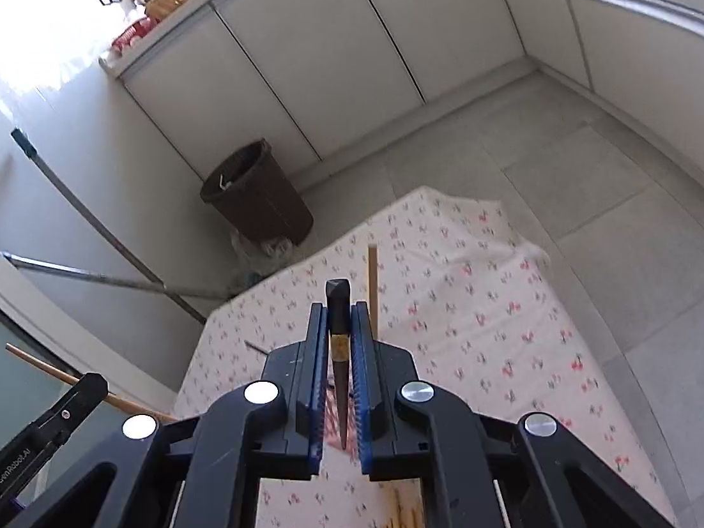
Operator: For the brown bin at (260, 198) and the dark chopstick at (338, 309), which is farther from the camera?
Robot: The brown bin.
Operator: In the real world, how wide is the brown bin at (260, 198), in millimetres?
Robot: Approximately 226mm.
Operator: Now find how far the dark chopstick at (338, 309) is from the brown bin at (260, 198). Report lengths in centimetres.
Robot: Approximately 100.6cm.
